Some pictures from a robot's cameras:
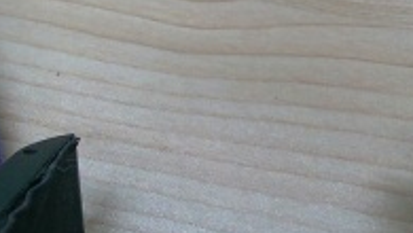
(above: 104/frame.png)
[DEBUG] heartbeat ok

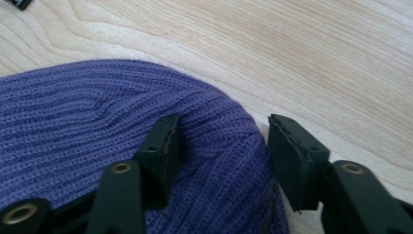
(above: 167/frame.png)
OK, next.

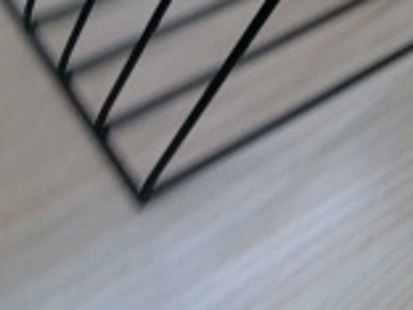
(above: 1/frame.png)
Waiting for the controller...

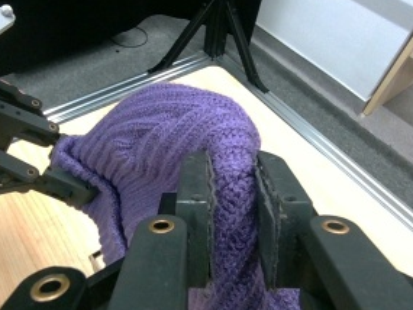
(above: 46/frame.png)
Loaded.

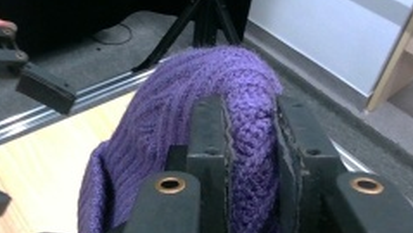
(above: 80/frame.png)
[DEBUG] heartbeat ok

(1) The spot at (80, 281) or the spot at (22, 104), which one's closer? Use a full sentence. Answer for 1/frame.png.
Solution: Of the spot at (22, 104) and the spot at (80, 281), nearest the camera position is the spot at (80, 281).
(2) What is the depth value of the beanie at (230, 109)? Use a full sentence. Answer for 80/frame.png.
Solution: Relative to the camera, the beanie at (230, 109) sits at a depth of 10.4 cm.
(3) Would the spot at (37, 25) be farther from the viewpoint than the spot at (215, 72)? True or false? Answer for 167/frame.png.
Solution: true
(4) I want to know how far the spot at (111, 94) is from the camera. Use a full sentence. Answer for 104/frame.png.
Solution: The camera is separated from the spot at (111, 94) by 11.9 cm.
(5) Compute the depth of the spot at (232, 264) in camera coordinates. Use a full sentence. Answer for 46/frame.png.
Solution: The spot at (232, 264) sits 8.9 cm from the camera.
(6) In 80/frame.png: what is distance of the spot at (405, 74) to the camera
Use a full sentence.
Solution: From where the picture was taken, the spot at (405, 74) is about 158.1 cm away.
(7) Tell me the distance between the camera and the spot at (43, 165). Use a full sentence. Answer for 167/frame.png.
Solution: The distance from the camera to the spot at (43, 165) is 9.8 cm.
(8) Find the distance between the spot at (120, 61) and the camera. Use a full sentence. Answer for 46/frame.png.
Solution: The distance from the camera to the spot at (120, 61) is 154.4 cm.
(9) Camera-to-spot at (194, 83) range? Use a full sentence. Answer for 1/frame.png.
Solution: The spot at (194, 83) sits 22.8 cm from the camera.
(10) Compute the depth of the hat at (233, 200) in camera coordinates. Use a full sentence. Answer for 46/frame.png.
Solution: The range from the camera to the hat at (233, 200) is 9.2 cm.
